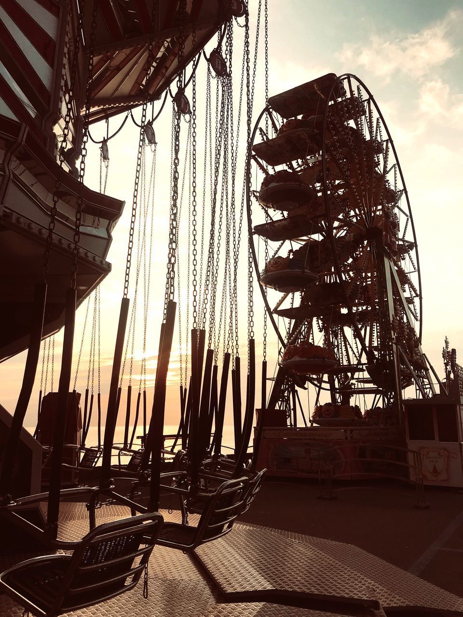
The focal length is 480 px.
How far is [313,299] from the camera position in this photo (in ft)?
69.3

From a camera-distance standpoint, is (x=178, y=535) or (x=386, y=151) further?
(x=386, y=151)

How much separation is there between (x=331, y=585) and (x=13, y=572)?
2.66 meters

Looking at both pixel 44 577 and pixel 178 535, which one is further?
pixel 178 535

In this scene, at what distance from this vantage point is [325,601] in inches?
142

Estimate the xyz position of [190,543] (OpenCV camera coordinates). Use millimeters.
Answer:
(-291, 1681, 3418)

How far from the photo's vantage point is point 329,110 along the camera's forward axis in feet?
71.6

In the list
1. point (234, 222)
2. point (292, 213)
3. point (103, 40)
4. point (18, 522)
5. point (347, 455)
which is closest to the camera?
point (18, 522)

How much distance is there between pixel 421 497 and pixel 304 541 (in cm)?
559

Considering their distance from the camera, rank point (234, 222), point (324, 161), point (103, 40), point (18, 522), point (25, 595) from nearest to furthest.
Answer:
1. point (25, 595)
2. point (18, 522)
3. point (234, 222)
4. point (103, 40)
5. point (324, 161)

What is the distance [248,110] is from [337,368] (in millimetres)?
14977

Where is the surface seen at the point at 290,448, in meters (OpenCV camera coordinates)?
(1.60, 3.84, 13.12)

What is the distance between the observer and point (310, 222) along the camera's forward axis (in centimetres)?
2127

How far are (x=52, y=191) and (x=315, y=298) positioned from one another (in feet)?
55.5

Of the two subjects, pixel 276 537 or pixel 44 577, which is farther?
pixel 276 537

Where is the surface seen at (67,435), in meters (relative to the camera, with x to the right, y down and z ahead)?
(-3.96, 3.08, 11.55)

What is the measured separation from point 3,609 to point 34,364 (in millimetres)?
1773

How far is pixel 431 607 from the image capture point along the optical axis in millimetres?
3662

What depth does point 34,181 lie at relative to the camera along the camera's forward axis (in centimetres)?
486

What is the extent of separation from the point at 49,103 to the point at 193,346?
3.86 m

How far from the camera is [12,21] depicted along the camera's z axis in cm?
531

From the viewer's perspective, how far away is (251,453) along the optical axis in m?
13.1

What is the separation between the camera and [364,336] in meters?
20.5
